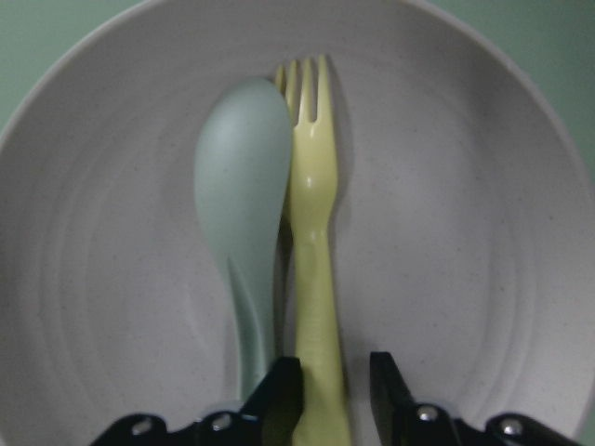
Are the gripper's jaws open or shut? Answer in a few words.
Open, spread apart
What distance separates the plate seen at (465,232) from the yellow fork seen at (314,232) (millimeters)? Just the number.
57
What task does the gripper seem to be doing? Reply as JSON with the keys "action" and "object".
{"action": "pick up", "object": "yellow fork"}
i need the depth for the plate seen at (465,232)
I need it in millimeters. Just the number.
160
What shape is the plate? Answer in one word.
Round
